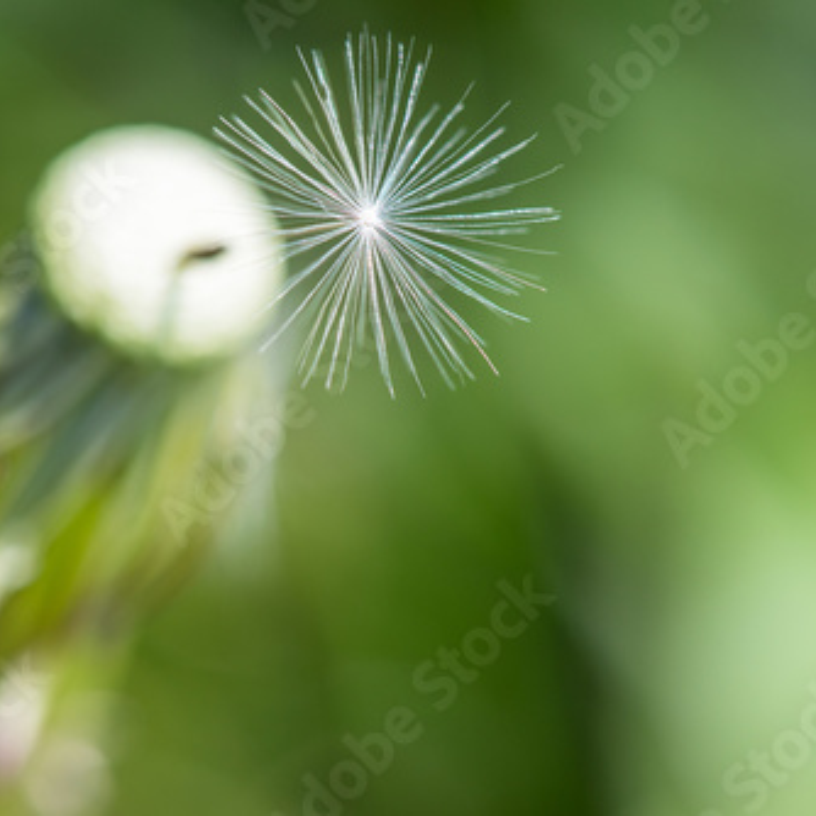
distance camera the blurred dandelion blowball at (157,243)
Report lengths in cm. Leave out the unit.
8.8

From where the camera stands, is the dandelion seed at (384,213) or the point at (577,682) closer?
dandelion seed at (384,213)

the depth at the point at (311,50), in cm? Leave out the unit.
10.8

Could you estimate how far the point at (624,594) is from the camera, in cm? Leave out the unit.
11.3

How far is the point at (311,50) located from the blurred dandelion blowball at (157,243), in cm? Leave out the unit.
2.3

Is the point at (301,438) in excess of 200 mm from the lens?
No.

